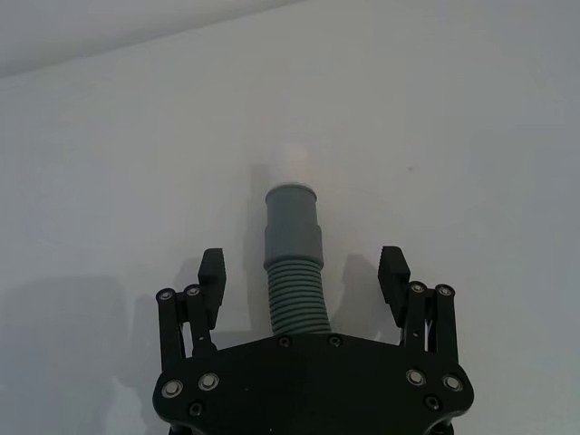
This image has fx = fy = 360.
**Give me the range from the camera to the spot at pixel (511, 240). A rough figure will do. Tell me briefly.**
191mm, roughly.

**Where in the image do you see the smooth grey cuff, and how far from the camera (in millimetres)?**
(292, 222), 166mm

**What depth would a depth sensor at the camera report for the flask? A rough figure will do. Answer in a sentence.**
There isn't a flask in this view.

